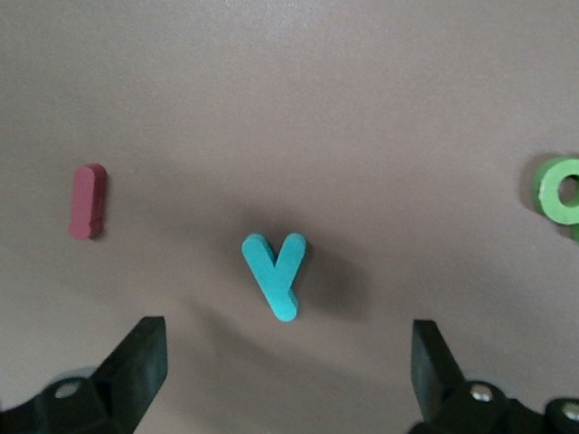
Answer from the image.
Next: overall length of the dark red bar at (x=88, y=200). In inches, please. 1.1 inches
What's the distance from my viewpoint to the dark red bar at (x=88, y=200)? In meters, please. 0.166 meters
